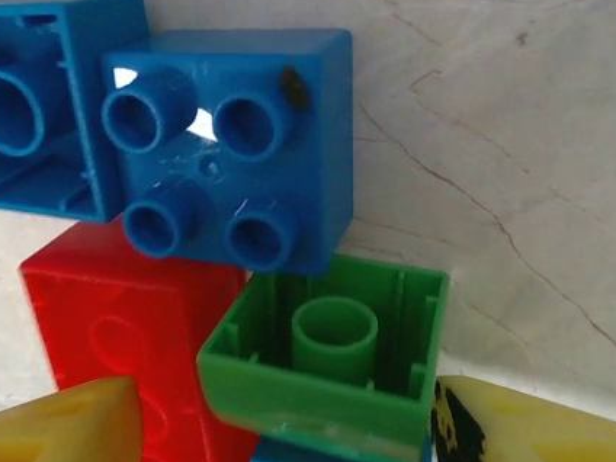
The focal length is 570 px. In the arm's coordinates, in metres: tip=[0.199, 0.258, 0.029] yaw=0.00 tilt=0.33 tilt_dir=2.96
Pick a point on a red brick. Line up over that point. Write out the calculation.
Red brick: pixel (132, 347)
Going straight down, the gripper lands at: (285, 406)
Error right in the picture ≈ -0.027 m
Error up in the picture ≈ 0.006 m
Picture right, in the arm's axes = (cos(yaw), sin(yaw)) = (cos(0.00), sin(0.00)) = (1.000, 0.000)
Picture up, in the arm's axes = (-sin(yaw), cos(yaw)) = (0.000, 1.000)
Move = error right × picture right + error up × picture up = -0.027 × (1.000, 0.000) + 0.006 × (0.000, 1.000) = (-0.027, 0.006) m
Goal = tip + move = (0.199, 0.258) + (-0.027, 0.006) = (0.172, 0.264) m
Length of the move = √((-0.027)² + 0.006²) = 0.028 m
Lined up before moving (within 0.02 m)? 0.028 ≥ 0.02, so no
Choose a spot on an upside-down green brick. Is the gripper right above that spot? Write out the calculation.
Upside-down green brick: pixel (327, 347)
Going straight down, the gripper lands at: (285, 406)
Error right in the picture ≈ 0.007 m
Error up in the picture ≈ 0.014 m
Picture right, in the arm's axes = (cos(yaw), sin(yaw)) = (cos(0.00), sin(0.00)) = (1.000, 0.000)
Picture up, in the arm's axes = (-sin(yaw), cos(yaw)) = (0.000, 1.000)
Move = error right × picture right + error up × picture up = 0.007 × (1.000, 0.000) + 0.014 × (0.000, 1.000) = (0.007, 0.014) m
Goal = tip + move = (0.199, 0.258) + (0.007, 0.014) = (0.206, 0.272) m
Length of the move = √(0.007² + 0.014²) = 0.016 m
Lined up (within 0.02 m)? 0.016 < 0.02, so yes
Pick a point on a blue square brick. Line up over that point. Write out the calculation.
Blue square brick: pixel (225, 153)
Going straight down, the gripper lands at: (285, 406)
Error right in the picture ≈ -0.007 m
Error up in the picture ≈ 0.043 m
Picture right, in the arm's axes = (cos(yaw), sin(yaw)) = (cos(0.00), sin(0.00)) = (1.000, 0.000)
Picture up, in the arm's axes = (-sin(yaw), cos(yaw)) = (0.000, 1.000)
Move = error right × picture right + error up × picture up = -0.007 × (1.000, 0.000) + 0.043 × (0.000, 1.000) = (-0.007, 0.043) m
Goal = tip + move = (0.199, 0.258) + (-0.007, 0.043) = (0.192, 0.301) m
Length of the move = √((-0.007)² + 0.043²) = 0.044 m
Lined up before moving (within 0.02 m)? 0.044 ≥ 0.02, so no
